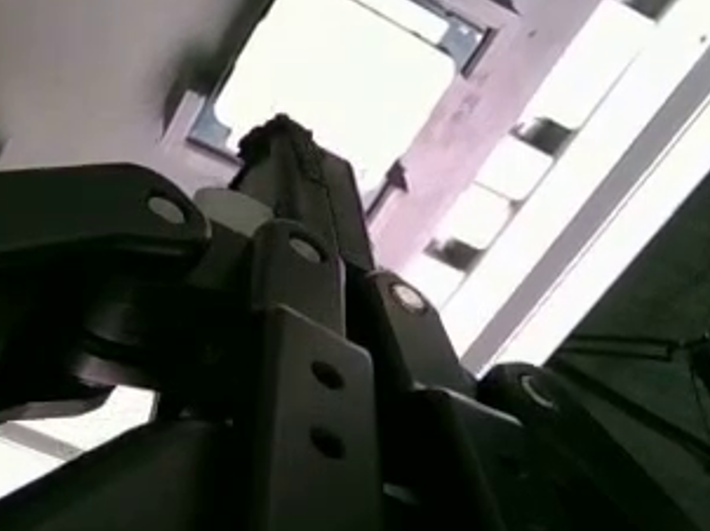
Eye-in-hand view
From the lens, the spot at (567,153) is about 24.4 cm away.
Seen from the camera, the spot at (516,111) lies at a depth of 22.9 cm.
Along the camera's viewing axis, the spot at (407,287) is 13.7 cm out.
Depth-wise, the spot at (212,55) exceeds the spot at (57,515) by 14.3 cm.
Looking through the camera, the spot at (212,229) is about 12.8 cm away.
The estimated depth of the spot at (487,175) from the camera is 24.4 cm.
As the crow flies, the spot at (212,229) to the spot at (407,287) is 3.0 cm.
